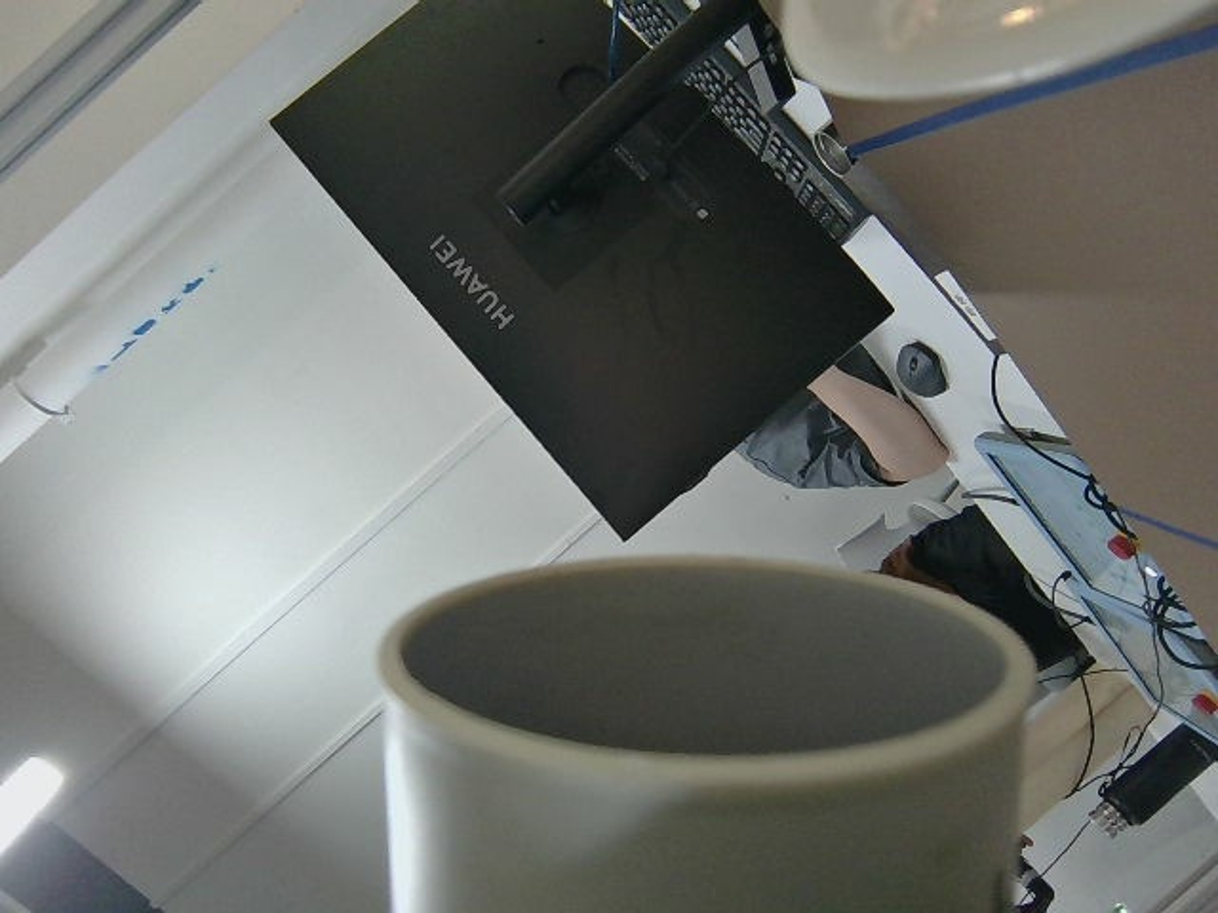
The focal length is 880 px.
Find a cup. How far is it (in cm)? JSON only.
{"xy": [644, 733], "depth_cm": 15.4}
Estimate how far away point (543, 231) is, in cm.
84.6
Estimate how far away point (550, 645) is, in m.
0.147
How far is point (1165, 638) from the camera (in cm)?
114.7
